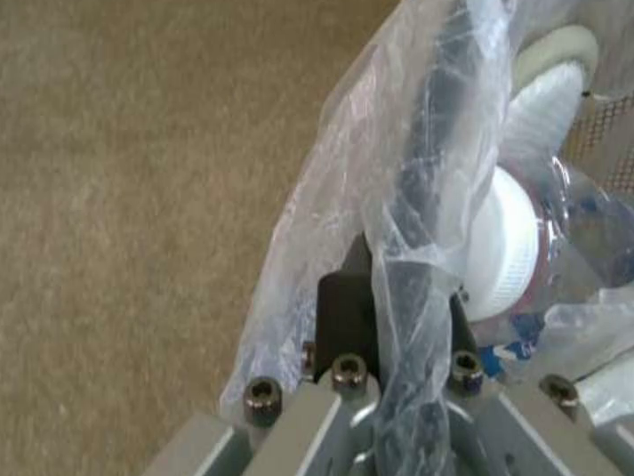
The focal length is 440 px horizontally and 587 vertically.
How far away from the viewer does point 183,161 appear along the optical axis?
1.639ft

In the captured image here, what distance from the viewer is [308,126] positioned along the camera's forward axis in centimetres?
53.5

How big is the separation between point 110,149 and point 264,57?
0.671 feet

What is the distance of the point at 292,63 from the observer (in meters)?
0.573

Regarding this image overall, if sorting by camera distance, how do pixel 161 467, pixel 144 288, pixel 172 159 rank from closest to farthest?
pixel 161 467, pixel 144 288, pixel 172 159

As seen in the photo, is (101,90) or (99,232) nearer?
(99,232)

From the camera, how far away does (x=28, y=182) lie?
46.2 centimetres

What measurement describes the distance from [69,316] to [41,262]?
5.3 cm

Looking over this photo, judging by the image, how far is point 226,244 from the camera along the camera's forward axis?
18.33 inches

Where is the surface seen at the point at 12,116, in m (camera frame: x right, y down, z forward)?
(-0.330, -0.098, 0.487)

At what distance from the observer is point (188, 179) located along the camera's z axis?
49.1 centimetres

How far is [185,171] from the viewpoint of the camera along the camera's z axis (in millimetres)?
495

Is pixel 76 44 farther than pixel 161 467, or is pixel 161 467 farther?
pixel 76 44

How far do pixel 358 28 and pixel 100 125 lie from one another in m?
0.342

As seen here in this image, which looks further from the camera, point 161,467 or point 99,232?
point 99,232

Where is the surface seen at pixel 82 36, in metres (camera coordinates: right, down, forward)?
(-0.280, -0.181, 0.540)

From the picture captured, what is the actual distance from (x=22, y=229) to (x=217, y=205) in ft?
0.621

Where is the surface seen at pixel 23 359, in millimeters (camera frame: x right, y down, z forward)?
(-266, 83, 400)

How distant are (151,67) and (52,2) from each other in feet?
0.446

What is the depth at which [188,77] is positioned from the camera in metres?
0.545

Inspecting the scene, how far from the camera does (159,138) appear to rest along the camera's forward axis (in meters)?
0.507

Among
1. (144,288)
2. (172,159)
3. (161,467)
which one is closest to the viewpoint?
(161,467)

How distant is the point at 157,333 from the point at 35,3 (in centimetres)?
35.9
